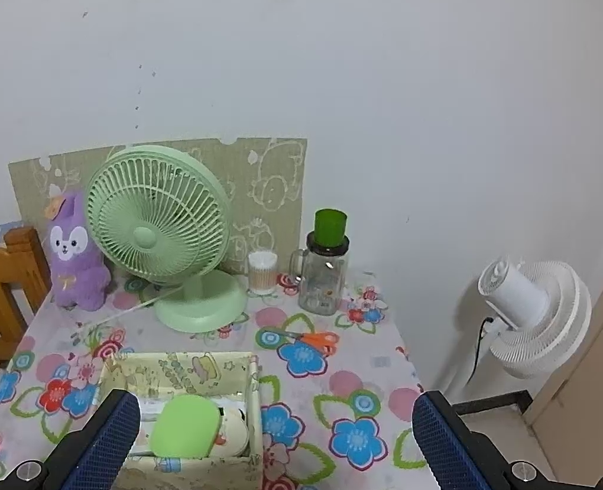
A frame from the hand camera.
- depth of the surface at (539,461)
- 103.8 centimetres
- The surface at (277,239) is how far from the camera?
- 73.6 centimetres
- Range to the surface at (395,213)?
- 74.3 centimetres
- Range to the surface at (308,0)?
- 51.1 centimetres
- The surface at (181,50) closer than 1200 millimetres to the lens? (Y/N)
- Y
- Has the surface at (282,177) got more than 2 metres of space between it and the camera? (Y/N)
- N
